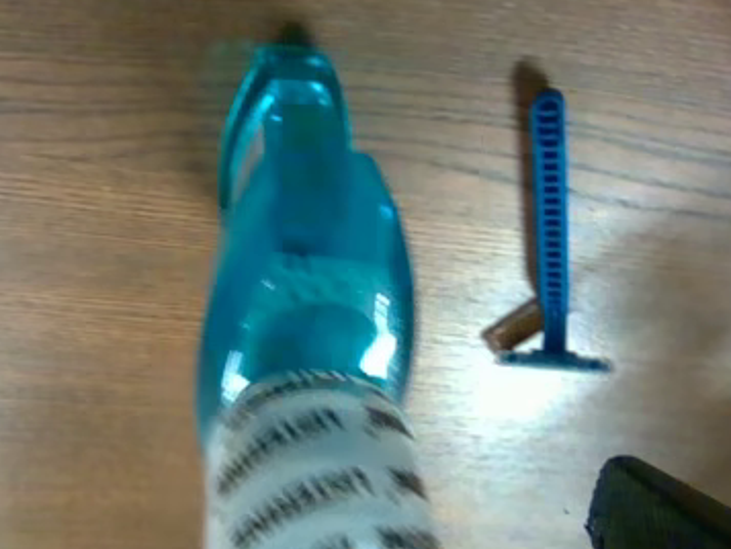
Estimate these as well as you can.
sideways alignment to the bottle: 0.2 inches to the right
